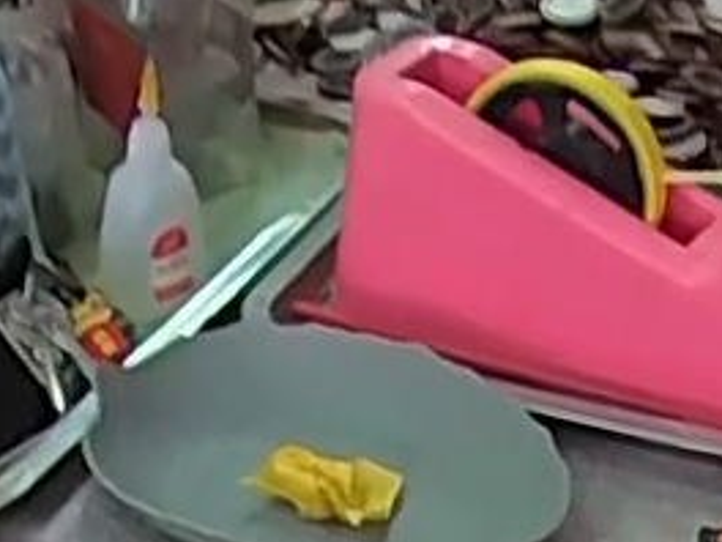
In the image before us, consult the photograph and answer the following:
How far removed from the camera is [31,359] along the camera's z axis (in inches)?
23.94

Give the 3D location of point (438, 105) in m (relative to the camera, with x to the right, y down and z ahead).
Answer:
(0.028, -0.059, 0.609)

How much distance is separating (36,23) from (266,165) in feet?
0.405

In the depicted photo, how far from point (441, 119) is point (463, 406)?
0.343 ft

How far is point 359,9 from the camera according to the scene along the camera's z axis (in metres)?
0.891

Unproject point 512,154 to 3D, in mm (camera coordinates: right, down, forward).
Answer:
(54, -41, 597)

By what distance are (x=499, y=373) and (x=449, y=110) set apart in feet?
0.324

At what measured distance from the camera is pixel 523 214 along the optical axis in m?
0.600

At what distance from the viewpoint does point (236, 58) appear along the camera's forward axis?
729mm

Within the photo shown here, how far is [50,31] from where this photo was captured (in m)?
0.712

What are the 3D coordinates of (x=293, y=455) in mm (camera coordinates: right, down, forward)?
(-22, 61, 562)

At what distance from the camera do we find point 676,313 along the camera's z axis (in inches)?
22.87

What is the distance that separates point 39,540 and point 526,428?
0.541 feet

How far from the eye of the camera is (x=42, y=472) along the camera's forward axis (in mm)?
559

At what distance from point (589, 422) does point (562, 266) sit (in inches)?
2.22

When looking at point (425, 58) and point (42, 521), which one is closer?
point (42, 521)

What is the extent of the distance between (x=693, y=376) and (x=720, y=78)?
232 mm

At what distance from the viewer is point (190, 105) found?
0.739m

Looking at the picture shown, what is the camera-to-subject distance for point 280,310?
2.123ft
